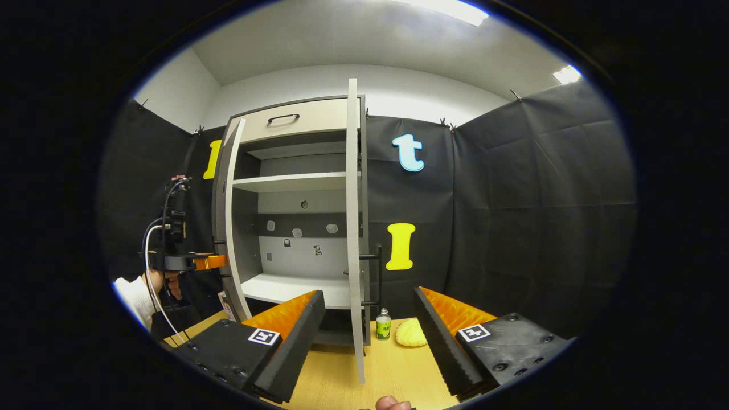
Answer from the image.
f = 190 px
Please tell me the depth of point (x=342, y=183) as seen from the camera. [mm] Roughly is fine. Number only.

593

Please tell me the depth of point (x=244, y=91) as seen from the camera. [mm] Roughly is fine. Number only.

918

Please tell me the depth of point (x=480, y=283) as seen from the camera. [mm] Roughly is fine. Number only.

700

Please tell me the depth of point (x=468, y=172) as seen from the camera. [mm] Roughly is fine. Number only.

850

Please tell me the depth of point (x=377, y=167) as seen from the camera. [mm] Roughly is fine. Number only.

909

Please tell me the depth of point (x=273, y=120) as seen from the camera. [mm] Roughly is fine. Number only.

455

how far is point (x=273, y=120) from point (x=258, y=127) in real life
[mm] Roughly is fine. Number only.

55

